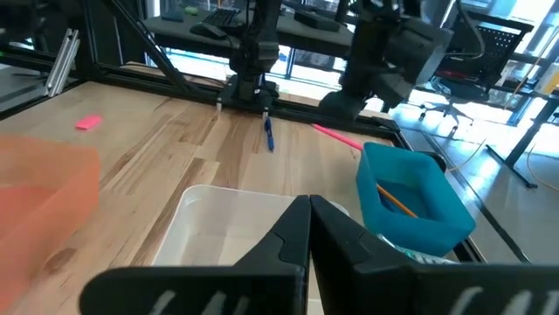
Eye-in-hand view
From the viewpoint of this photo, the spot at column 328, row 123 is 0.683 m away.
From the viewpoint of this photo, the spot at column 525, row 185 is 2.555 m away.
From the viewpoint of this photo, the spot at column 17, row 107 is 0.498 m away.
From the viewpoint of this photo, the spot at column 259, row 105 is 0.658 m away.
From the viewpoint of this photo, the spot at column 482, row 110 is 3.418 m away.
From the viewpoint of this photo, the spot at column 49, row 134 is 0.450 m away.
